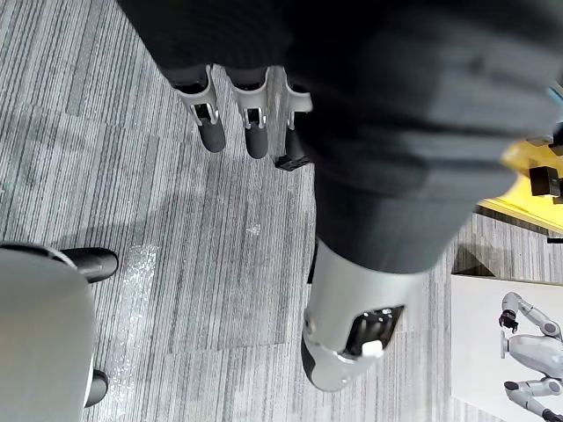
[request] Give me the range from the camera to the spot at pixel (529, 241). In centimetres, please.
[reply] Around 147.4 cm
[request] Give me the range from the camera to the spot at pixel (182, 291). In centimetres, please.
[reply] Around 60.7 cm
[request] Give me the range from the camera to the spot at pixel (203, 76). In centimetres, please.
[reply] Around 10.2 cm
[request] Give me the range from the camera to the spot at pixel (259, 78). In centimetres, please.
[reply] Around 11.9 cm
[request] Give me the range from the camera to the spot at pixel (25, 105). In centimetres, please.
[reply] Around 48.6 cm
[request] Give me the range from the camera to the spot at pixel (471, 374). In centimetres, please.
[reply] Around 92.5 cm
